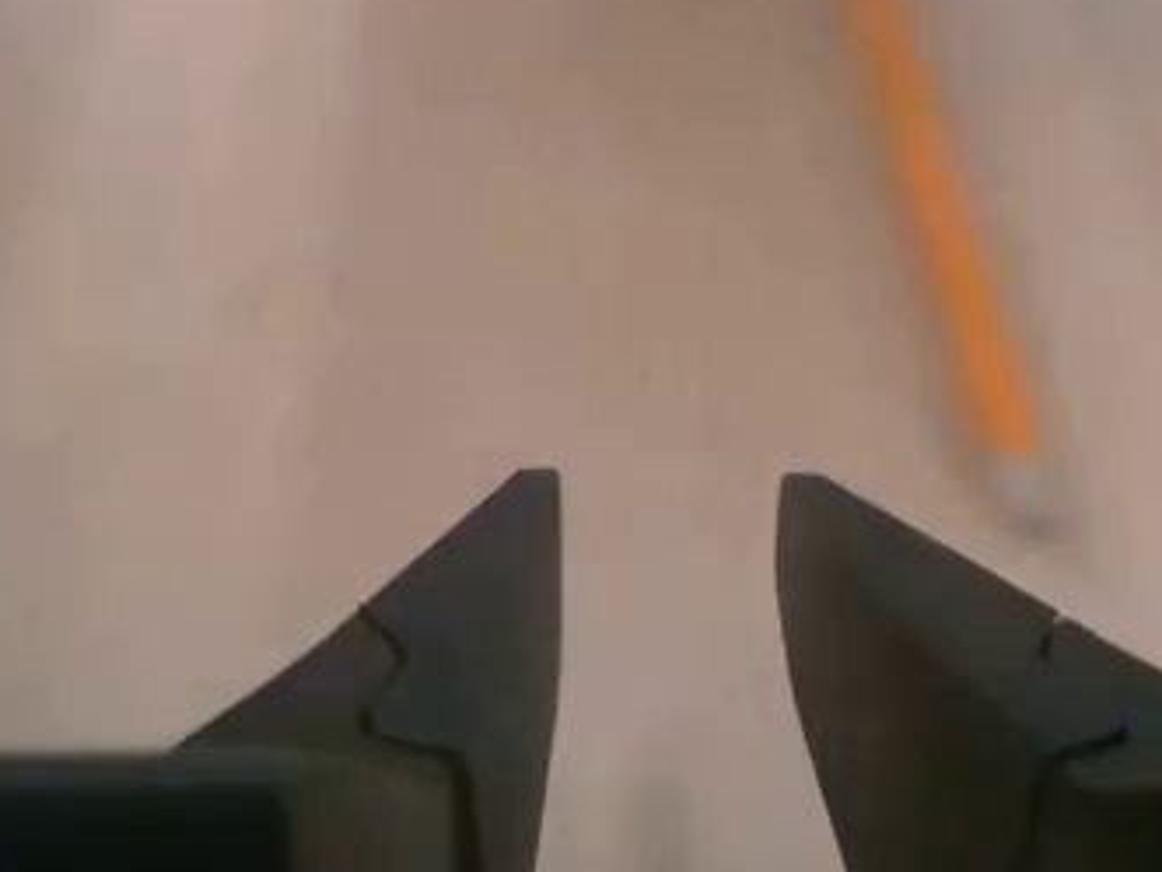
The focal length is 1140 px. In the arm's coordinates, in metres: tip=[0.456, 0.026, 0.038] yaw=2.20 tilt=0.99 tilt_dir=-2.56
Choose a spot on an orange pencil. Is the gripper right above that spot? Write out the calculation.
Orange pencil: pixel (929, 197)
Going straight down, the gripper lands at: (626, 698)
Gap right in the picture ≈ 0.053 m
Gap up in the picture ≈ 0.086 m
Picture right, in the arm's axes = (cos(yaw), sin(yaw)) = (cos(2.20), sin(2.20)) = (-0.589, 0.808)
Picture up, in the arm's axes = (-sin(yaw), cos(yaw)) = (-0.808, -0.589)
Move = gap right × picture right + gap up × picture up = 0.053 × (-0.589, 0.808) + 0.086 × (-0.808, -0.589) = (-0.101, -0.008) m
Target = tip + move = (0.456, 0.026) + (-0.101, -0.008) = (0.355, 0.018) m
Length of the move = √((-0.101)² + (-0.008)²) = 0.101 m
Lined up (within 0.02 m)? 0.101 ≥ 0.02, so no
